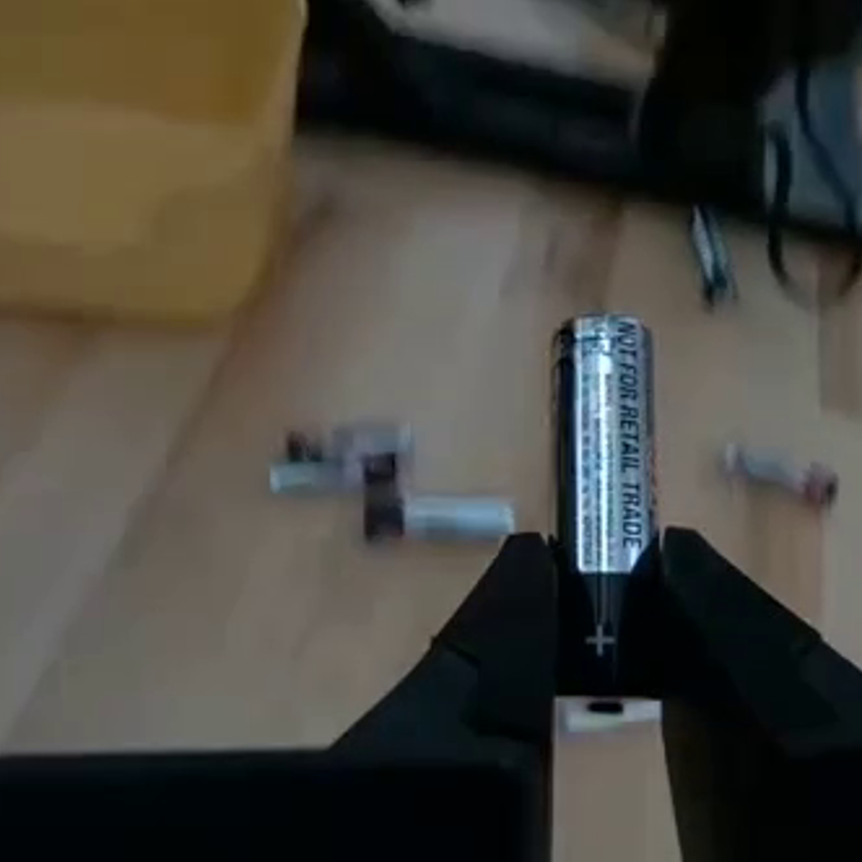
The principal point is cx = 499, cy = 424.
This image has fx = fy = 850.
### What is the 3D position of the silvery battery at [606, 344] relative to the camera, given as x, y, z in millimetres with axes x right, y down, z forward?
[13, -10, 112]

